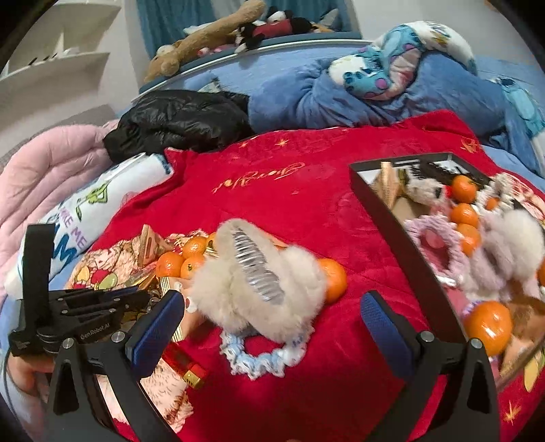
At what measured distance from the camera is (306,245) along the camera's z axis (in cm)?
22.6

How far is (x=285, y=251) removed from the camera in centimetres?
15.3

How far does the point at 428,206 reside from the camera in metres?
0.20

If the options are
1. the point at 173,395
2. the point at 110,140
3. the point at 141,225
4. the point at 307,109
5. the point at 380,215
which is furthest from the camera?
the point at 110,140

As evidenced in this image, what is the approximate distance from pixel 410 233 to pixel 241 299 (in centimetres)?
15.5

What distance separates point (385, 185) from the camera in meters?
0.21

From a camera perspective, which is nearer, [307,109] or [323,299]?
[323,299]

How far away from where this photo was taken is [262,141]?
21.66 inches

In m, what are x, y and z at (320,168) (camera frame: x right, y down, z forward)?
(0.090, -0.118, 0.374)

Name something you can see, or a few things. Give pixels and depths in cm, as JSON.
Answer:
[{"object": "black jacket", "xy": [181, 121], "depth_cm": 59.4}, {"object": "blue scrunchie", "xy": [262, 356], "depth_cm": 12.5}, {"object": "black container", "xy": [391, 218], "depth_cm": 17.3}, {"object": "pink scrunchie", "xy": [433, 244], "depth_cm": 16.0}, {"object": "white printed towel", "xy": [92, 210], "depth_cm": 34.2}, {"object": "blue Stitch blanket", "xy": [391, 82], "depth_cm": 43.7}]

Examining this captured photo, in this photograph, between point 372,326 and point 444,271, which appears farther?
point 444,271

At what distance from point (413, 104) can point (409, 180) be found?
1.447ft

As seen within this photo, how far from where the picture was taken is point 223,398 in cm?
11.3

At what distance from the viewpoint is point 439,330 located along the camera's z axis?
10.1 cm

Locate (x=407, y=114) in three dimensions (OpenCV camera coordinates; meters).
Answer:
(0.415, -0.357, 0.470)

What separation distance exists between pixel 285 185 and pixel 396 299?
252 millimetres

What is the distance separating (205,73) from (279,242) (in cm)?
124.0

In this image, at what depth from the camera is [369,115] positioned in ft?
1.73
